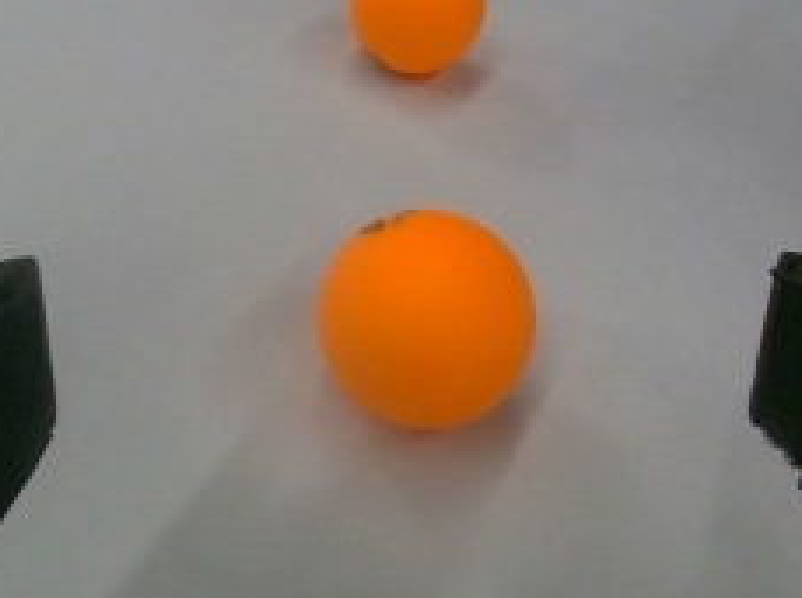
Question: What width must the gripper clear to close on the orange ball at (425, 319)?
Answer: Approximately 3.7 cm.

